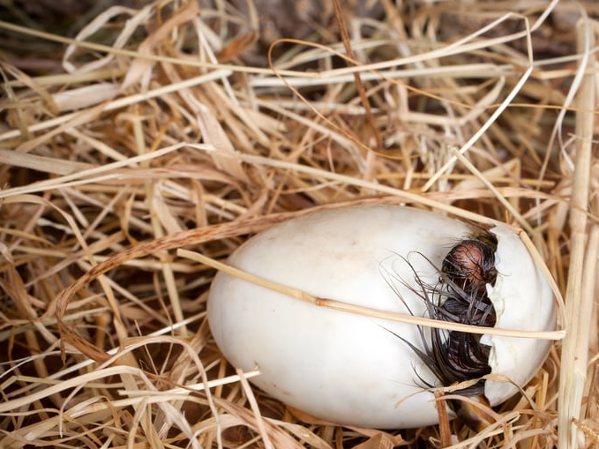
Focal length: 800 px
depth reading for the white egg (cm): 15.3
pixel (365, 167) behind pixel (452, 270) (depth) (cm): 4.4
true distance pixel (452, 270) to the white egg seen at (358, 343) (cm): 2.3
